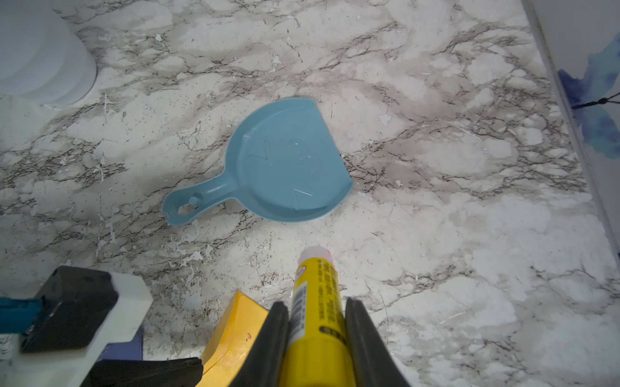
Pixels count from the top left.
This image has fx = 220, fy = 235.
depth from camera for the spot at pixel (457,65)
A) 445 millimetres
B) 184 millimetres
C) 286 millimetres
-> C)
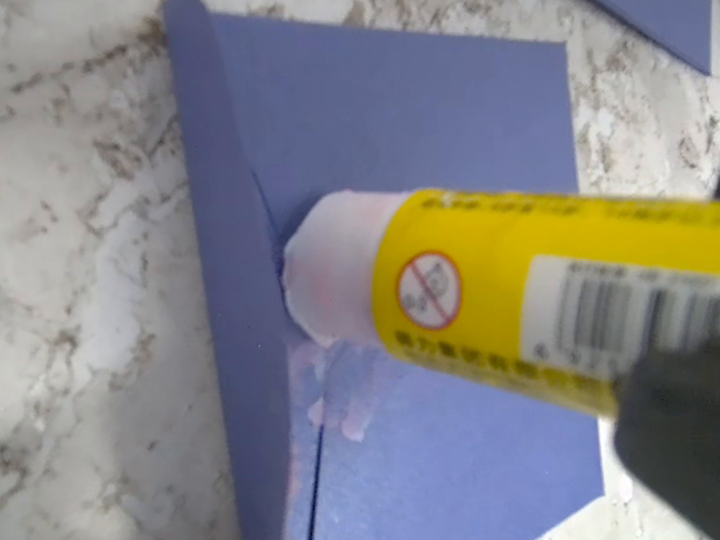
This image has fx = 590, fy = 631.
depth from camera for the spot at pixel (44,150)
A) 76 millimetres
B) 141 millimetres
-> A)
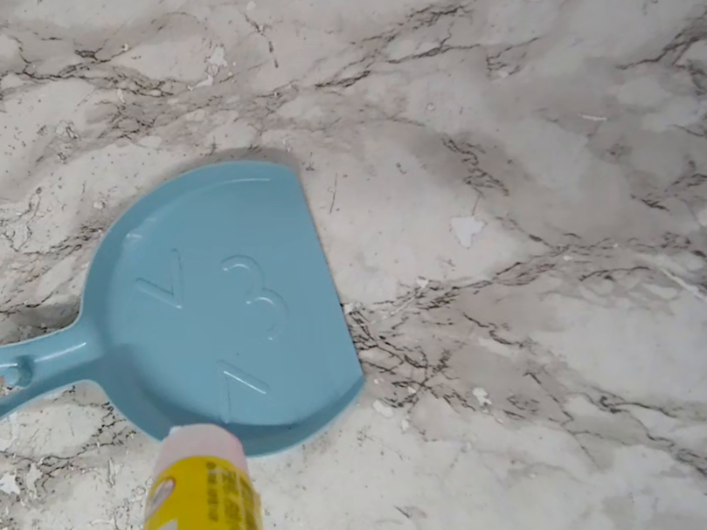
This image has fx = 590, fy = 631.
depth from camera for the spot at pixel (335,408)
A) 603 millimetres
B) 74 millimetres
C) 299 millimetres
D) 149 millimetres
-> C)
